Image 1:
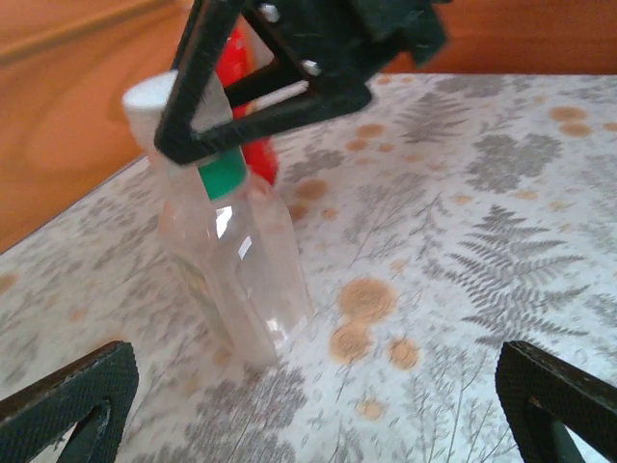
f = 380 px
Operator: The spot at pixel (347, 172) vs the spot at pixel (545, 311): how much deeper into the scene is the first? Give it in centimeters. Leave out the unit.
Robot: 18.5
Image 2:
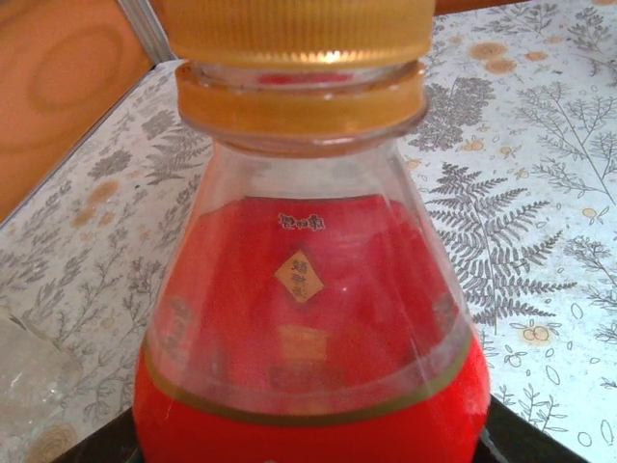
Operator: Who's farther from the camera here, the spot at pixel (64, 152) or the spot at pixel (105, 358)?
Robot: spot at pixel (64, 152)
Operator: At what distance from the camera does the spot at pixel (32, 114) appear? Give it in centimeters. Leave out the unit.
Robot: 53.8
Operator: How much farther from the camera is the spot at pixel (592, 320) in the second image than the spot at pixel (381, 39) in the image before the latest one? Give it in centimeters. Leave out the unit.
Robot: 9.9
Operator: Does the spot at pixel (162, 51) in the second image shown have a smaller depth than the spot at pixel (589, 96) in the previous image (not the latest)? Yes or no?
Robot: no
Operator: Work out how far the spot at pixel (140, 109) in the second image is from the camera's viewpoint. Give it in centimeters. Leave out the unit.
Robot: 58.6
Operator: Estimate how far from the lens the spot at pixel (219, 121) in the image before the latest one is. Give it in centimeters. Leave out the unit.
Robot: 15.2
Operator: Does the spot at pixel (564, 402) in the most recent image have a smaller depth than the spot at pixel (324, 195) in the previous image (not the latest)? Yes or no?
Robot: yes
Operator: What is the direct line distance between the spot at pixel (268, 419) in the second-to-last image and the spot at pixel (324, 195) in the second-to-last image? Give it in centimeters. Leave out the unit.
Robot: 24.5
